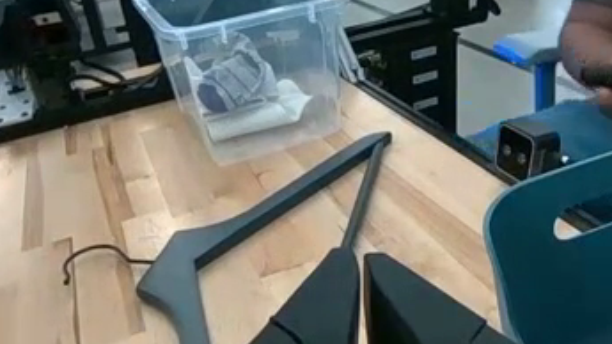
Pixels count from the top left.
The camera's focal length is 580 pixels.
Kindly provide the distance between pixel [327, 66] and pixel [222, 46].
A) 53 millimetres
B) 533 millimetres
C) 114 millimetres
D) 246 millimetres

C

Give the 3D distance separating pixel [463, 149] and pixel [61, 187].
A) 420 millimetres
B) 764 millimetres
C) 2530 millimetres
D) 1391 millimetres

A

which is deeper pixel [43, 123] or pixel [211, 135]
A) pixel [43, 123]
B) pixel [211, 135]

A

Which one is closer up, pixel [61, 187] or pixel [188, 249]?
A) pixel [188, 249]
B) pixel [61, 187]

A

quick q: pixel [327, 66] under 300 millimetres from the cam?
A) No
B) Yes

A

